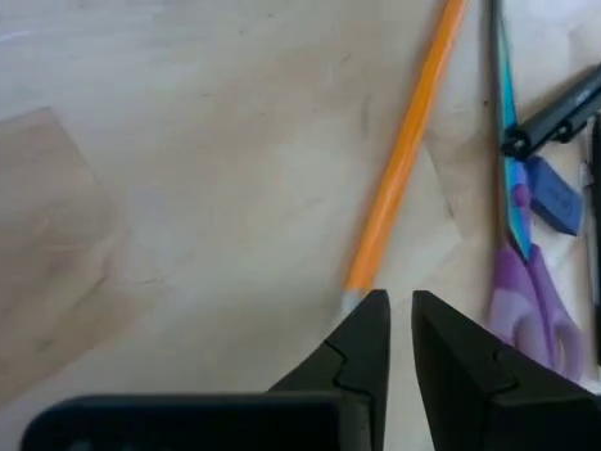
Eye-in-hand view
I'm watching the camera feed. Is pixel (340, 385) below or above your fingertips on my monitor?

below

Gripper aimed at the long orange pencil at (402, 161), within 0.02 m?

no

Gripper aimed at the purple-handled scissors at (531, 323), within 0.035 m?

no

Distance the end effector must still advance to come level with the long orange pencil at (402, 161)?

0.038 m

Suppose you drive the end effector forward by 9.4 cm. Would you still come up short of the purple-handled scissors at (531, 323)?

no

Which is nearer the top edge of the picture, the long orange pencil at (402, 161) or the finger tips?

the long orange pencil at (402, 161)

